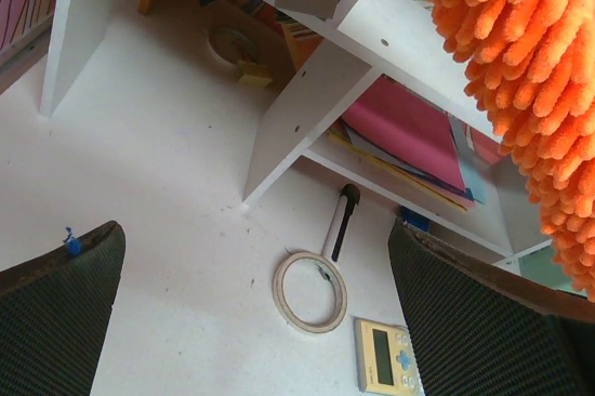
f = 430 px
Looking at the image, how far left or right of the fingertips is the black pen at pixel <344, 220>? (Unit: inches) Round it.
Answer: 5 inches to the right, more or less.
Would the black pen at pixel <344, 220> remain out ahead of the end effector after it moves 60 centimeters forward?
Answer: no
